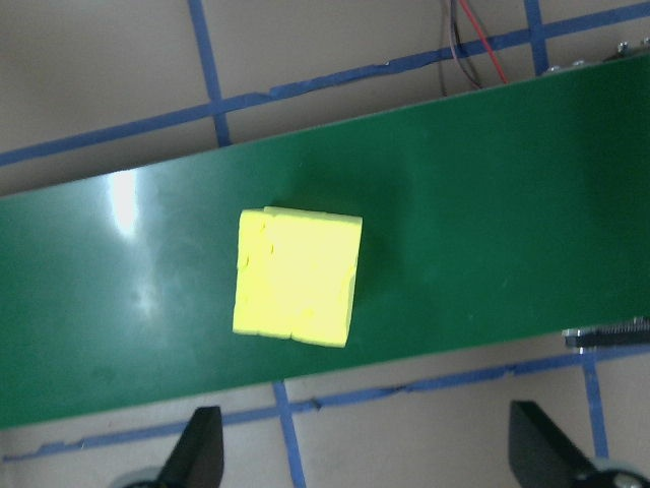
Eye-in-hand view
Need the closer of the yellow block at [297, 276] and the surface at [39, 469] to the camera.
the yellow block at [297, 276]
Does the camera see the surface at [262, 244] at a greater distance than the surface at [274, 122]? (yes/no)
no
depth check: the surface at [567, 426] beyond the surface at [616, 290]? (yes/no)
yes
Estimate, in the real 3D scene, the distance from the surface at [567, 426] to the yellow block at [297, 276].
26 cm
